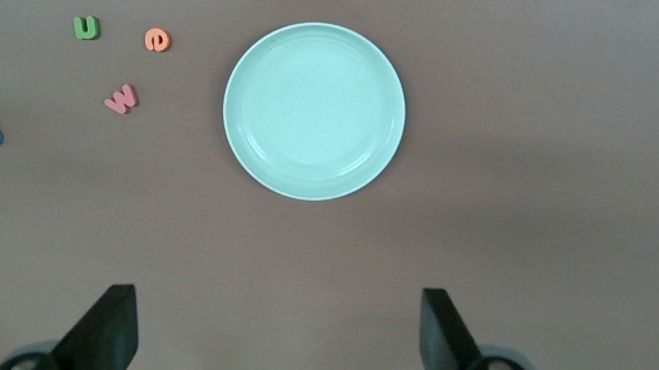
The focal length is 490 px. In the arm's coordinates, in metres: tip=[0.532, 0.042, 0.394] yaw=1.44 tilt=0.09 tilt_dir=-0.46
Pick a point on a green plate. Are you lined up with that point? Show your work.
Green plate: pixel (313, 112)
Going straight down, the gripper lands at: (311, 106)
Offset right in the picture ≈ 0.002 m
Offset up in the picture ≈ -0.007 m
Picture right, in the arm's axes = (cos(yaw), sin(yaw)) = (cos(1.44), sin(1.44)) = (0.130, 0.991)
Picture up, in the arm's axes = (-sin(yaw), cos(yaw)) = (-0.991, 0.130)
Move = offset right × picture right + offset up × picture up = 0.002 × (0.130, 0.991) + (-0.007) × (-0.991, 0.130) = (0.007, 0.001) m
Target = tip + move = (0.532, 0.042) + (0.007, 0.001) = (0.539, 0.043) m
Distance to move = √(0.007² + 0.001²) = 0.007 m
Lined up (within 0.02 m)? 0.007 < 0.02, so yes
